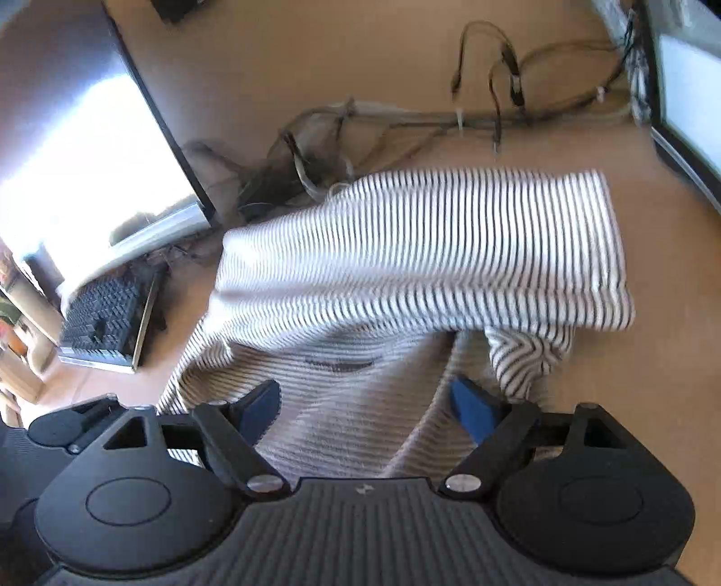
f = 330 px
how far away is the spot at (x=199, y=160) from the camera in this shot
44.2 centimetres
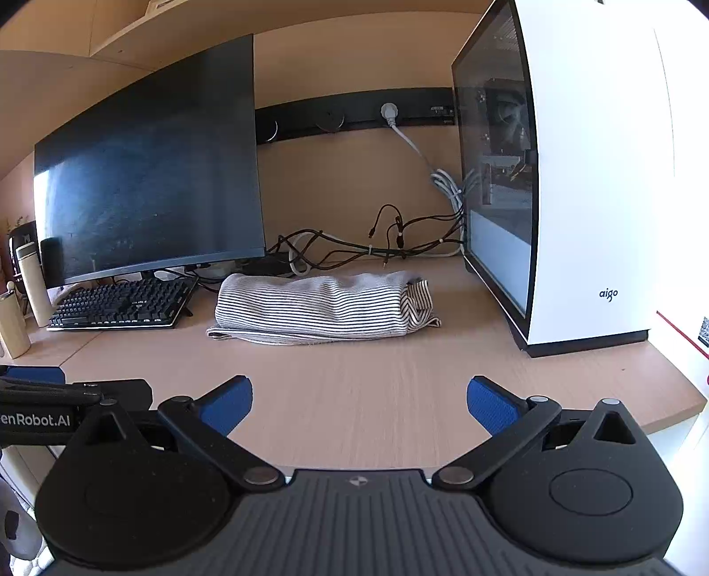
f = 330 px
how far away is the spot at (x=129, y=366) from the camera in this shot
44.8 centimetres
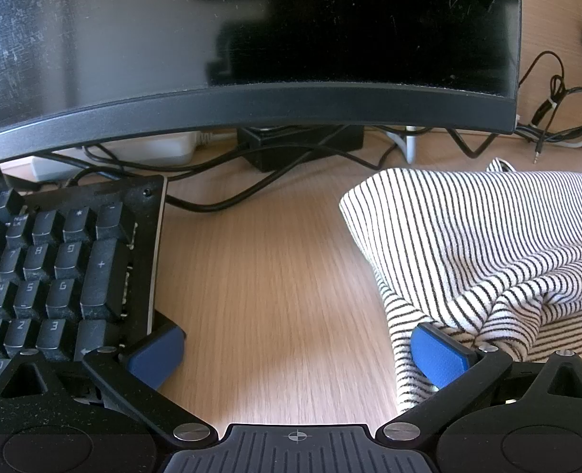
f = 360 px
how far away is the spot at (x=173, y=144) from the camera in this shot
28.4 centimetres
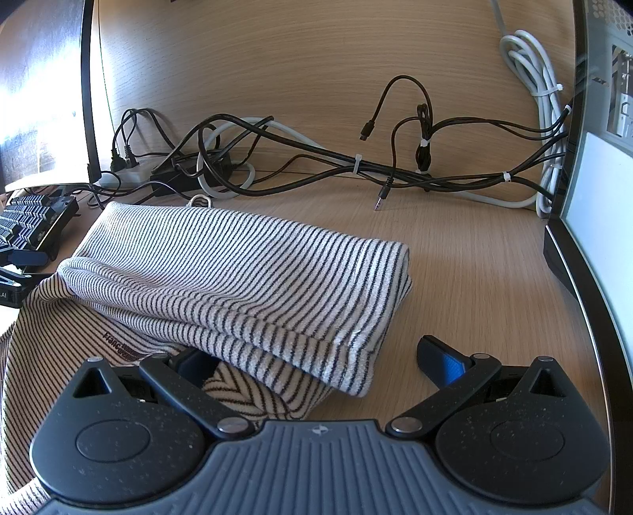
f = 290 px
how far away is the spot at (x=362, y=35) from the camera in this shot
23.4 centimetres
